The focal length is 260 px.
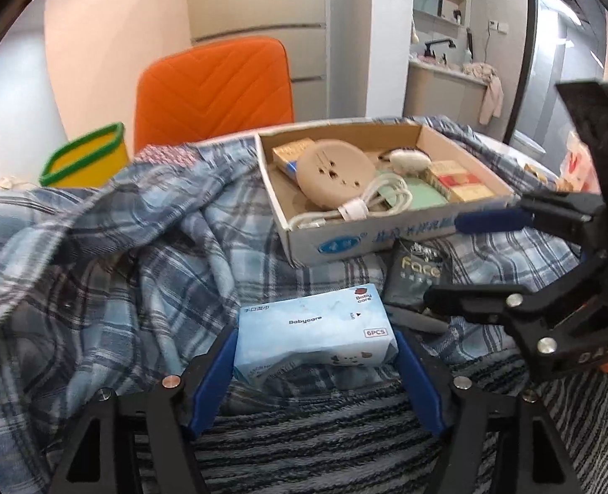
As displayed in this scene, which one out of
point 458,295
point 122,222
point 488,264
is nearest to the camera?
point 458,295

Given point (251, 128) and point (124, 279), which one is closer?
point (124, 279)

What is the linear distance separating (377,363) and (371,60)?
1.323 metres

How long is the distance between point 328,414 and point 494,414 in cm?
6.9

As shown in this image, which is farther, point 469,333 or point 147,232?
point 147,232

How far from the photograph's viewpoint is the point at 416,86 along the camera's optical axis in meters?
1.163

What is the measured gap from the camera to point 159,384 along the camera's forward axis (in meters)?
0.068

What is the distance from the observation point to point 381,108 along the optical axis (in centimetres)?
117.7

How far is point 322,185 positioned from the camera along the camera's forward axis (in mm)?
226

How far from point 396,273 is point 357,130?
23.0 cm

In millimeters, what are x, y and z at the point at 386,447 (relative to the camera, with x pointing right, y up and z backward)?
(34, -83, -78)

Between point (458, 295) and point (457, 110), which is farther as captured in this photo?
point (457, 110)

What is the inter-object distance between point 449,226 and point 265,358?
0.624 ft

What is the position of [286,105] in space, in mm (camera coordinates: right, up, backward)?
(-35, 268, -431)

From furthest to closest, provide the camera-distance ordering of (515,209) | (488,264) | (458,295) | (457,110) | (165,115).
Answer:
(457,110)
(165,115)
(488,264)
(515,209)
(458,295)

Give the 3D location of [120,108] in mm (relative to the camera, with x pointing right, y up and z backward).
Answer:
(-1062, 817, -1038)

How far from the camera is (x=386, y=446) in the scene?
0.258 ft

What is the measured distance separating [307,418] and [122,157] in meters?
0.360

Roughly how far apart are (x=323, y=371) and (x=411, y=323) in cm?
6.1

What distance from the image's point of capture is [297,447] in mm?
85

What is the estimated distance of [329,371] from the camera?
5.40 inches

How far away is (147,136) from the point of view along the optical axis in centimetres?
45.9

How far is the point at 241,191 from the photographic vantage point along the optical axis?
0.896 feet
